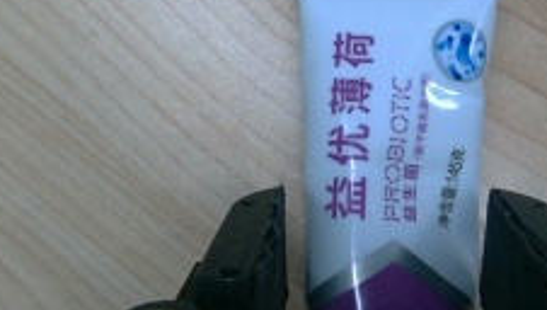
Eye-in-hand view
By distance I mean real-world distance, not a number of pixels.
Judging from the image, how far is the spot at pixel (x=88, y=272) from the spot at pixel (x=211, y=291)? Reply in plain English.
It comes to 60 millimetres.
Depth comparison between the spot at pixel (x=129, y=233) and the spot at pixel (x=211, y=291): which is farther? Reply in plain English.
The spot at pixel (x=129, y=233), it's more distant.
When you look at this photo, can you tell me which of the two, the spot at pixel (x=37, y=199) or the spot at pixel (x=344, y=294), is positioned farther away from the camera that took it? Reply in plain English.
That would be the spot at pixel (x=37, y=199).
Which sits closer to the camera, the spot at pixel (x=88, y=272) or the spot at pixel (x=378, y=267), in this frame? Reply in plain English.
the spot at pixel (x=378, y=267)
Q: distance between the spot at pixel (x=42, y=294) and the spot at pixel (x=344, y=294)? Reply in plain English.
Roughly 70 millimetres in a straight line.
